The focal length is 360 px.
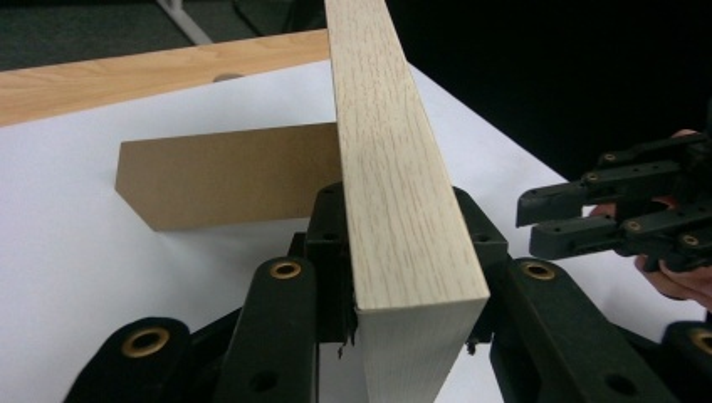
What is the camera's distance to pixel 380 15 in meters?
0.16

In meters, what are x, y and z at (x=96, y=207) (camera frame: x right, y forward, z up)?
(-0.176, 0.246, -0.004)

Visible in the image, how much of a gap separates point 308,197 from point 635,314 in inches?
12.97

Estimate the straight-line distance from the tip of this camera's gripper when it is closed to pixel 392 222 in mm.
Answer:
43

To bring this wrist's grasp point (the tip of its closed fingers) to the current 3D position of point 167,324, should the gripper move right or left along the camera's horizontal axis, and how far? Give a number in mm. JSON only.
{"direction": "left", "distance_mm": 42}

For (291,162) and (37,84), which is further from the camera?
(37,84)

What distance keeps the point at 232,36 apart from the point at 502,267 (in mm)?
1689

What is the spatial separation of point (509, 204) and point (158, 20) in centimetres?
163.8

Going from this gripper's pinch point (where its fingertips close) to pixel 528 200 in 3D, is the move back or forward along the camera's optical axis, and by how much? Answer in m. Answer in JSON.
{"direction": "forward", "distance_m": 0.100}

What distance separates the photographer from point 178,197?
0.782ft

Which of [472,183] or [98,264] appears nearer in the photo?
[98,264]

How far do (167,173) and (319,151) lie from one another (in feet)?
0.33

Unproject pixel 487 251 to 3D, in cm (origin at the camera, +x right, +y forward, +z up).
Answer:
(2.8, 7.7, -1.1)

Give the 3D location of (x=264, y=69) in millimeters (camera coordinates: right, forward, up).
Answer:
(-110, 444, 161)

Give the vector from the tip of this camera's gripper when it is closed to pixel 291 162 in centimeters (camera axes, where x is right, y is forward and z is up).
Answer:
(-5.0, 11.3, 3.1)

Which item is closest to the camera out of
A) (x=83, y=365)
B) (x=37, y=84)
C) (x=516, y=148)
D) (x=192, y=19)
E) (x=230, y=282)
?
(x=83, y=365)

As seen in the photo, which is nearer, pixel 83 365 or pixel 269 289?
pixel 269 289

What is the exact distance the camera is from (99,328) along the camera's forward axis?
7.90 inches

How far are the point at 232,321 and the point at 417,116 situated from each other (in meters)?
0.07

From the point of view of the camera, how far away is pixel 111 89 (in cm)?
34.5

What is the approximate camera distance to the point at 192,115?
0.33 meters

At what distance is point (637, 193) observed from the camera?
0.21 m

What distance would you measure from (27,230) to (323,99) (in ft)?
0.93

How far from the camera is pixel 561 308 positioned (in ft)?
0.20

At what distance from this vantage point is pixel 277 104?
1.244 feet

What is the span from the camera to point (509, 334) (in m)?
0.07

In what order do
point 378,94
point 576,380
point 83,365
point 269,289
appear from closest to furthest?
point 576,380, point 269,289, point 378,94, point 83,365
